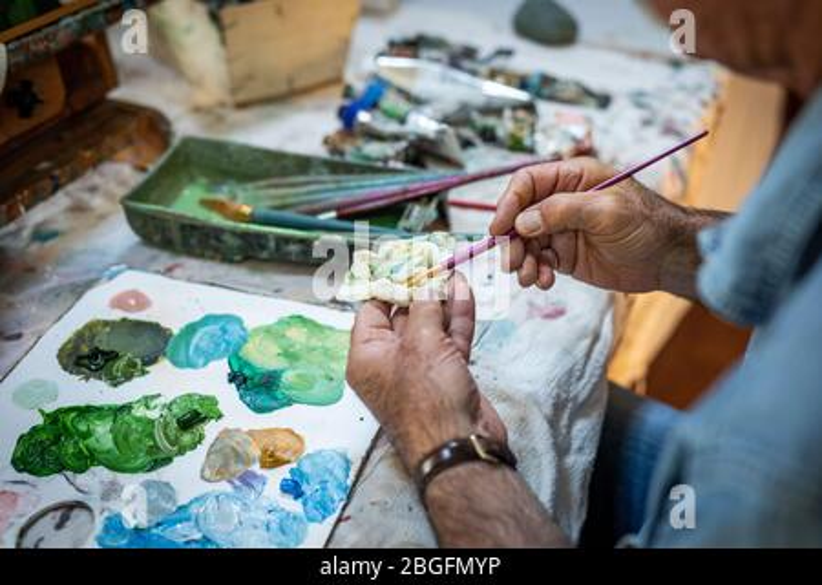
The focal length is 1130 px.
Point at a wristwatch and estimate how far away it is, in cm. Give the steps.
Pixel: (463, 456)
Edges: (417, 468), (506, 446)
Size in pixels = √((506 − 417)² + (468 − 446)²) = 92 px
Physical size ≈ 5.5 cm
Depth = focal length × physical size / size in pixels = 1130 × 5.5 / 92 = 67.6 cm
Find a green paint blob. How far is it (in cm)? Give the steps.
Pixel: (115, 436)
Edges: (11, 456), (221, 415)
Size in pixels = √((221 − 11)² + (456 − 415)²) = 214 px
Physical size ≈ 13.9 cm
Depth = focal length × physical size / size in pixels = 1130 × 13.9 / 214 = 73.4 cm
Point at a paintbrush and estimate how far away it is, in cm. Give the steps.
Pixel: (512, 233)
Edges: (406, 284), (706, 134)
Size in pixels = √((706 − 406)² + (284 − 134)²) = 335 px
Physical size ≈ 23.1 cm
Depth = focal length × physical size / size in pixels = 1130 × 23.1 / 335 = 77.9 cm
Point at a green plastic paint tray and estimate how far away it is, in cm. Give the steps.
Pixel: (210, 229)
Edges: (123, 203), (397, 214)
Size in pixels = √((397 − 123)² + (214 − 203)²) = 274 px
Physical size ≈ 21.6 cm
Depth = focal length × physical size / size in pixels = 1130 × 21.6 / 274 = 89.1 cm
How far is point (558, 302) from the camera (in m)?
0.887
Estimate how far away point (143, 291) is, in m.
0.847
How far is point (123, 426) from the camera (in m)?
0.737
